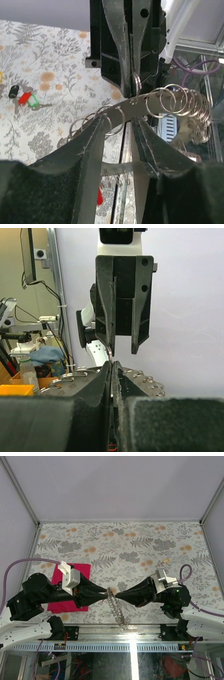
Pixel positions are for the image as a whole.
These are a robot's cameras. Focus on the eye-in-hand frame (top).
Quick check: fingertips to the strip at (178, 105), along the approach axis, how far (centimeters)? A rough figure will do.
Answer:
Around 2 centimeters
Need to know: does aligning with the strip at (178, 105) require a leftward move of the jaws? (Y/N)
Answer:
N
